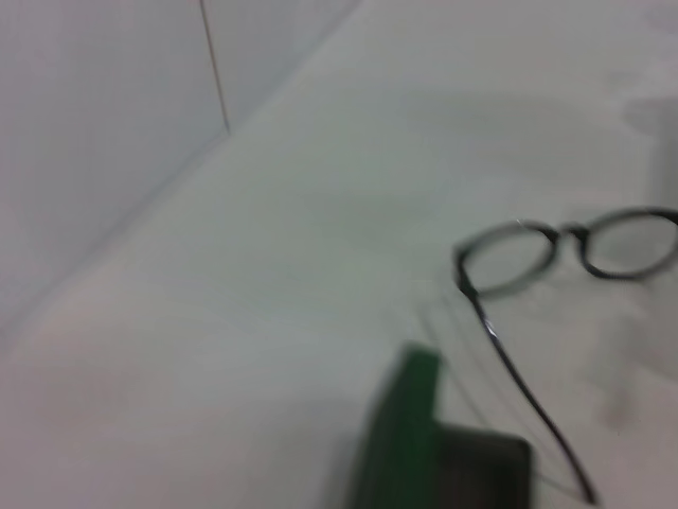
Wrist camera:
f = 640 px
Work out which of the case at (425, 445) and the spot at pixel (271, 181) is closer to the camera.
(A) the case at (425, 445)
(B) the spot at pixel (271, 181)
A
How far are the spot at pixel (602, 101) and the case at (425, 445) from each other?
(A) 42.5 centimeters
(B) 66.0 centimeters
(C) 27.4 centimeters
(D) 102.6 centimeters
A
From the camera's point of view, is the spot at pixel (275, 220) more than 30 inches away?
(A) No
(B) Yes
A
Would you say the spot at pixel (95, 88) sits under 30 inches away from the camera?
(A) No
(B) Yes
B
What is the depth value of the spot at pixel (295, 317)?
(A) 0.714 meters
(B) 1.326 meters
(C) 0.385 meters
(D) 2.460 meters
C
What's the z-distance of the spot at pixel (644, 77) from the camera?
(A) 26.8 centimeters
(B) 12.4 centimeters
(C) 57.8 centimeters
C
